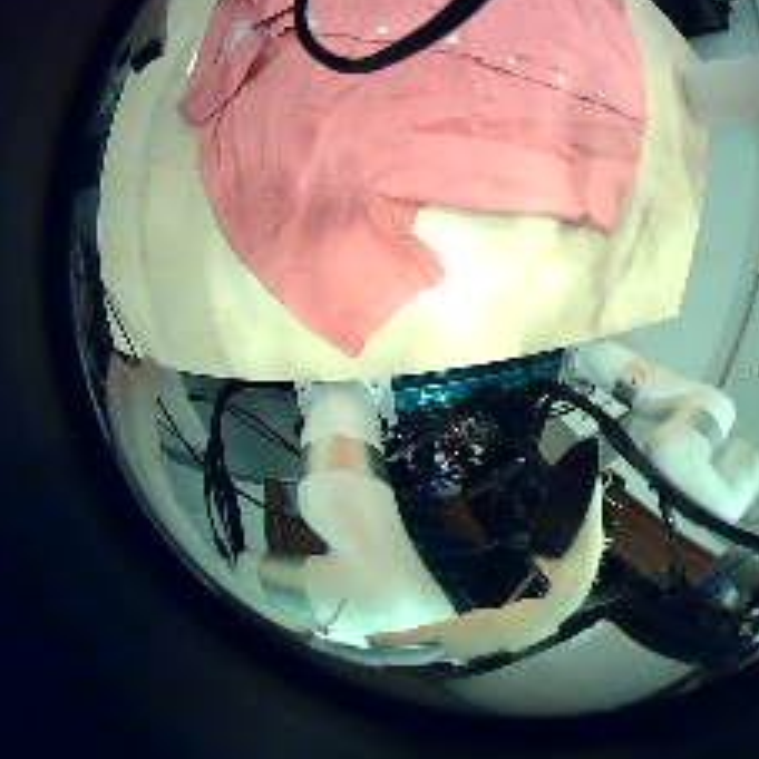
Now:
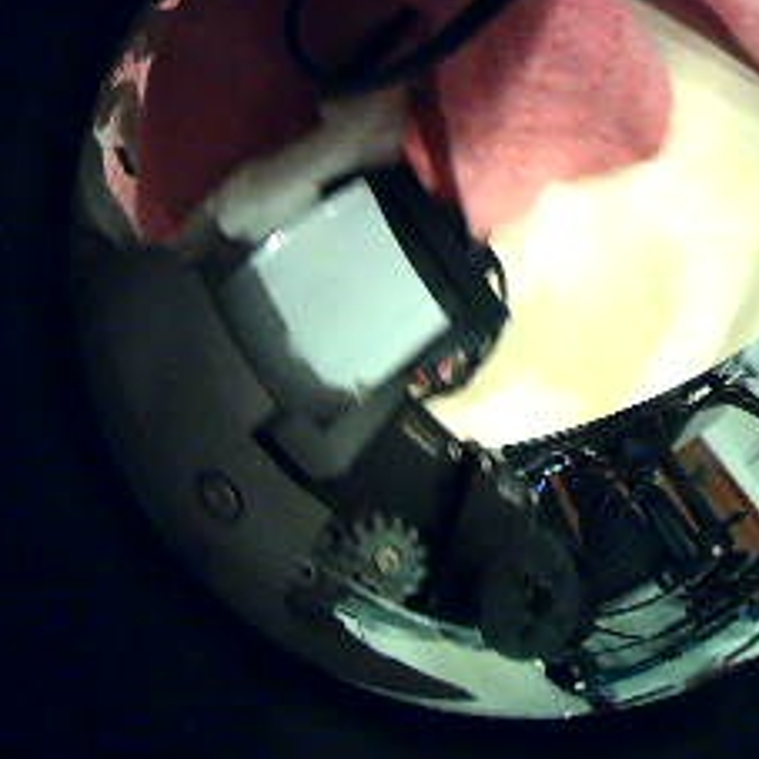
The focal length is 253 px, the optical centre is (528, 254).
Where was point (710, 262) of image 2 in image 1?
[487, 289]
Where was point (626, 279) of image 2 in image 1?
[443, 290]
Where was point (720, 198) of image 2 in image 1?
[486, 263]
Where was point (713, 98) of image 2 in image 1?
[480, 226]
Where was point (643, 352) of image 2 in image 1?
[459, 328]
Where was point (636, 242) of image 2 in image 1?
[445, 277]
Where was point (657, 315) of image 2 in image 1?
[461, 309]
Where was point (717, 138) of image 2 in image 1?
[481, 241]
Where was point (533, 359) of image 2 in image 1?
[407, 318]
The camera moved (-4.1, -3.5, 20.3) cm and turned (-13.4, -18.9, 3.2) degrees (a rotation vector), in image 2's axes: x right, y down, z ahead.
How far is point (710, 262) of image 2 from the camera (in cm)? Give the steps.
In image 1: (487, 289)
Lens distortion: too large to triangulate
Depth ≈ 11.5 cm
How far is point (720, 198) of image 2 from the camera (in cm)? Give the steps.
In image 1: (486, 263)
Lens distortion: too large to triangulate
Depth ≈ 10.0 cm
